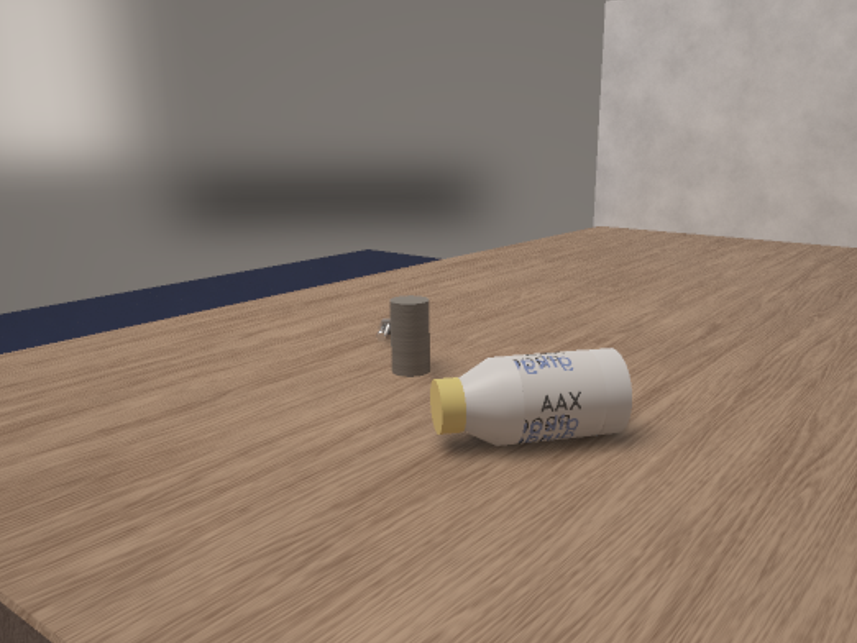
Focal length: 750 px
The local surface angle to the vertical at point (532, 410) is 5°.
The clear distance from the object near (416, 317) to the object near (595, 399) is 10.3 cm.
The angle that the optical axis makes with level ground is 14°.
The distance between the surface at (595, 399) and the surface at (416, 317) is 16.5 cm.
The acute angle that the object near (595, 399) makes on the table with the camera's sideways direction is 12°.
